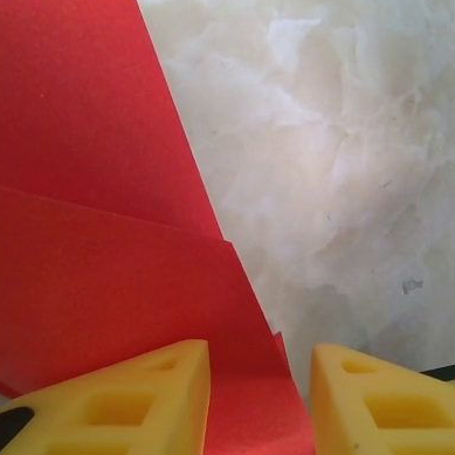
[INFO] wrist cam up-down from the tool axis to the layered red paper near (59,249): 1.2 inches up
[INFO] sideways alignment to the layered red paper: 1.4 inches left
